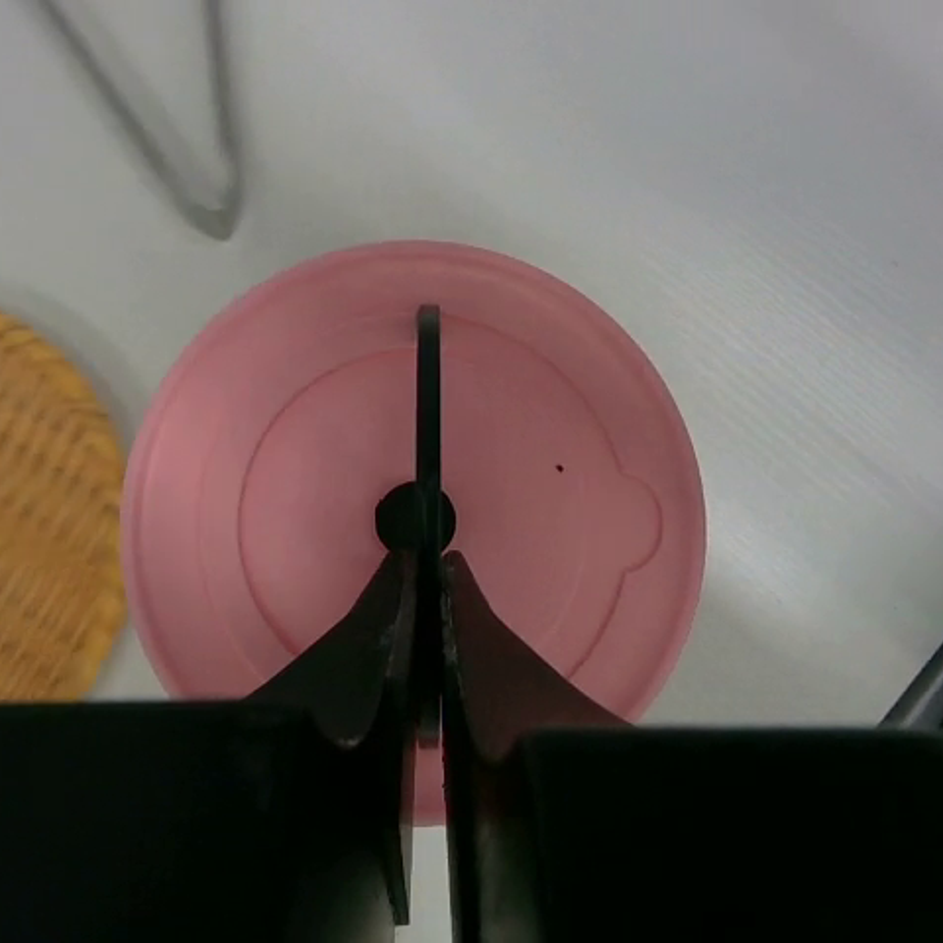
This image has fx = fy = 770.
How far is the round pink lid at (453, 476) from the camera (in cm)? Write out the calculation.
Physical size ≈ 12.0 cm
Opposite edges: (130, 461), (700, 488)
Size in pixels = sqrt((700 - 130)^2 + (488 - 461)^2) = 571 px
Depth = focal length * physical size / size in pixels = 770 * 12.0 / 571 = 16.2 cm
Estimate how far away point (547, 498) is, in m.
0.171
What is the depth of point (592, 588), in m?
0.167
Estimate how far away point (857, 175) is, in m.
0.296
